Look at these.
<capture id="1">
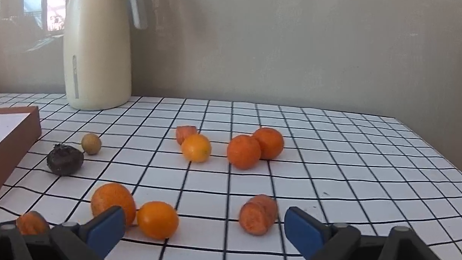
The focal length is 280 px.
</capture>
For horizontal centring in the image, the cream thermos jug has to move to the right.
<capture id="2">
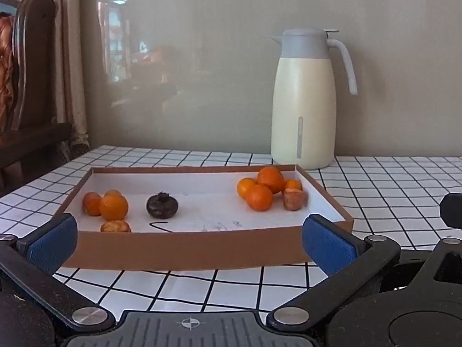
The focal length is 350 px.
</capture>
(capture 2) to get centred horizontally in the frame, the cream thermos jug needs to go left.
